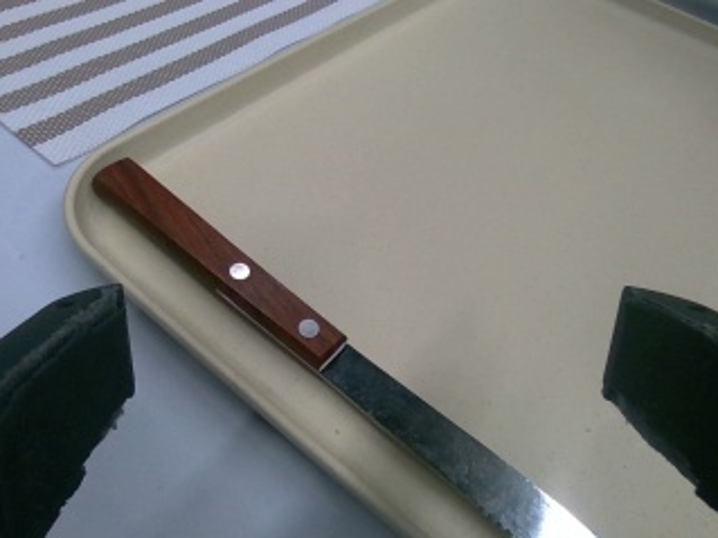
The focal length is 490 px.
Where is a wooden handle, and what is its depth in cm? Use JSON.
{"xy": [226, 271], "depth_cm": 14.6}
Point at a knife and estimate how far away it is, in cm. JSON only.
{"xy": [491, 485], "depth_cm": 12.6}
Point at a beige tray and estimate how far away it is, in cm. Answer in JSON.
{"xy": [487, 165], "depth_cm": 21.2}
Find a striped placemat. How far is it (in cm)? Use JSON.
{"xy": [66, 66], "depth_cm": 21.2}
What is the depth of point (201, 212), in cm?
17.1
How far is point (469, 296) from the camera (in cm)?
16.8
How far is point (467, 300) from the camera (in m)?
0.167
